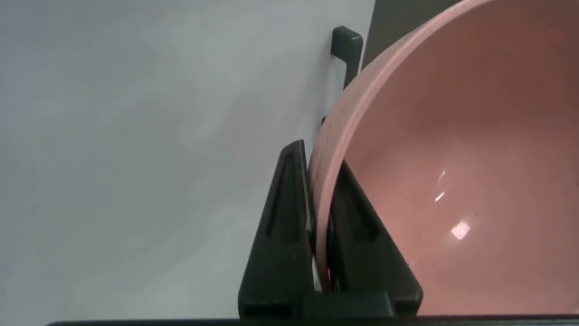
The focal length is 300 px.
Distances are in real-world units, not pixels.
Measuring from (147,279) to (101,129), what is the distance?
0.159m

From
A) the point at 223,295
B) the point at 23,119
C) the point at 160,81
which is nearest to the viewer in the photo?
the point at 23,119

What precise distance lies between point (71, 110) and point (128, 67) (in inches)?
1.33

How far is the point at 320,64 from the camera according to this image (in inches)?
9.31

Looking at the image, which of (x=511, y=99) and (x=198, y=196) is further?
(x=198, y=196)

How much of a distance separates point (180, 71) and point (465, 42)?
5.49 inches

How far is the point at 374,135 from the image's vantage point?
13.0 centimetres

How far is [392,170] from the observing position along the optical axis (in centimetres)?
14.2

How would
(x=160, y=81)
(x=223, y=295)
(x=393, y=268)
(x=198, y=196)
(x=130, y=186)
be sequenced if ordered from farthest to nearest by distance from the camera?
(x=223, y=295), (x=198, y=196), (x=130, y=186), (x=160, y=81), (x=393, y=268)

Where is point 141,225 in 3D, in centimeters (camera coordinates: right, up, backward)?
(-10.6, -4.4, -21.6)

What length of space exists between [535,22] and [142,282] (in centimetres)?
30.6

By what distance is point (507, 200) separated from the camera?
14.8cm

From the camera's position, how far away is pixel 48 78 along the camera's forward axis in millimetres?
128

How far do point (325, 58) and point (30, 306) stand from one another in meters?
0.275

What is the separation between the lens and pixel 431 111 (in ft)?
0.443

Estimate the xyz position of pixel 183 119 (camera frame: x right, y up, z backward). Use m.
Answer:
(-0.064, 0.029, -0.185)

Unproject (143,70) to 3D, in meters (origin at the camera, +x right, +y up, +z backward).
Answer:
(-0.073, 0.050, -0.151)

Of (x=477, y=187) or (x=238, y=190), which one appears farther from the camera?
(x=238, y=190)

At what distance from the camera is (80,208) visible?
0.575 feet

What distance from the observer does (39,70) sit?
12.4 centimetres

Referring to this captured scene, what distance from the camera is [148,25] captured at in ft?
0.461

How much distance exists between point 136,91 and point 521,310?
220 millimetres

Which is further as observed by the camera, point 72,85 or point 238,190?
point 238,190
